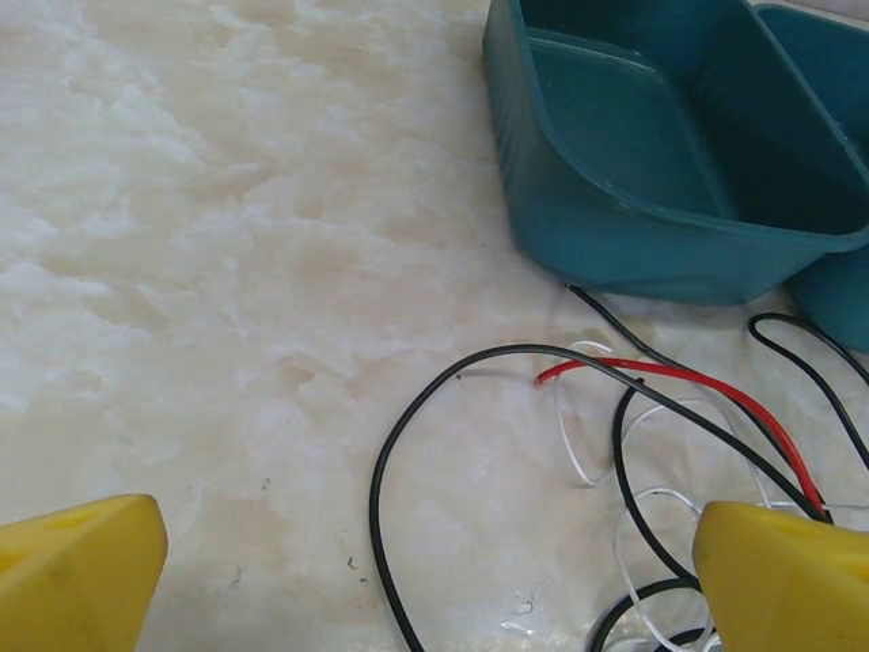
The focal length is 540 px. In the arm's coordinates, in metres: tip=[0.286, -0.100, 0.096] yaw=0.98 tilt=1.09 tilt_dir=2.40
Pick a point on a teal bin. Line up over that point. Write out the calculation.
Teal bin: at (676, 169)
Where the gripper would land: (351, 598)
Gap right in the image ≈ 0.174 m
Gap up in the image ≈ 0.240 m
Image right, in the arm's axes = (cos(yaw), sin(yaw)) = (cos(0.98), sin(0.98)) = (0.557, 0.830)
Image up, in the arm's axes = (-sin(yaw), cos(yaw)) = (-0.830, 0.557)
Move = gap right × image right + gap up × image up = 0.174 × (0.557, 0.830) + 0.240 × (-0.830, 0.557) = (-0.102, 0.278) m
Target = tip + move = (0.286, -0.100) + (-0.102, 0.278) = (0.184, 0.178) m
Distance to move = √((-0.102)² + 0.278²) = 0.296 m
Already lined up (within 0.02 m)? 0.296 ≥ 0.02, so no
